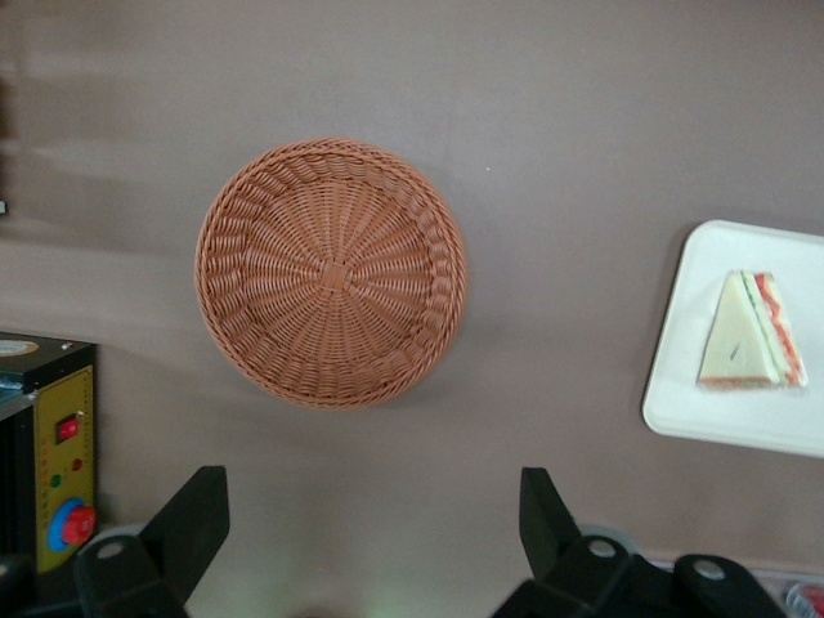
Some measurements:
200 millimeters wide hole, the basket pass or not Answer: nope
